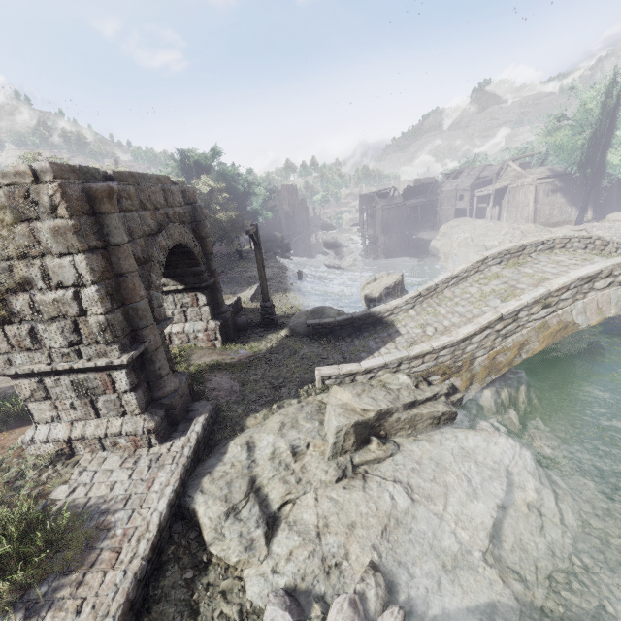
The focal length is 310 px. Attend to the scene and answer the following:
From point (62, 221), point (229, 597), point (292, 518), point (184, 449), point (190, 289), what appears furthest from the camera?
point (190, 289)

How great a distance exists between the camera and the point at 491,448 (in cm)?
761

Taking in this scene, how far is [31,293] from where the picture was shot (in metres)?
6.04

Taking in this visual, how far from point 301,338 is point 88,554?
906 cm

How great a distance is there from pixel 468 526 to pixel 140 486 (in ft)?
21.7

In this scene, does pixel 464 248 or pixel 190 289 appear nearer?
pixel 190 289

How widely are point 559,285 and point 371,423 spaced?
21.6ft

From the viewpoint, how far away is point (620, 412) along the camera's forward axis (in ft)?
32.8

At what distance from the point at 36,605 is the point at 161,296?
5991 mm

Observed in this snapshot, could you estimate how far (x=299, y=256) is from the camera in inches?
1955

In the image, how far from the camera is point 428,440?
8.02 m

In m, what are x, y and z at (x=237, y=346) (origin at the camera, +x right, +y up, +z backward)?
(-2.97, -1.48, -12.59)

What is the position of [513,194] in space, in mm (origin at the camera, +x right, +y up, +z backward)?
(26249, 14973, -40094)

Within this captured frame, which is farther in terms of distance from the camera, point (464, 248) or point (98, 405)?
point (464, 248)

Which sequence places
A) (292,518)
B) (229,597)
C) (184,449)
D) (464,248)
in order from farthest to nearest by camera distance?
(464,248), (184,449), (292,518), (229,597)

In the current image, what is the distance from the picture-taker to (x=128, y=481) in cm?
636

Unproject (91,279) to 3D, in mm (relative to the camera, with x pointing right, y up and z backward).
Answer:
(-4206, 588, -5969)

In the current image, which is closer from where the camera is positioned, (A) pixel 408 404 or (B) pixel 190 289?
(A) pixel 408 404

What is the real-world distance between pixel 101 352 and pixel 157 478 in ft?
9.38

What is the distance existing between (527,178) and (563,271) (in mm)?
35084

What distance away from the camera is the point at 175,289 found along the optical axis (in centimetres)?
1173

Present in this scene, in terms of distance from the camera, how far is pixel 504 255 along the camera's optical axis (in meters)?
12.3

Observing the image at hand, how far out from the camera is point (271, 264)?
36188 mm
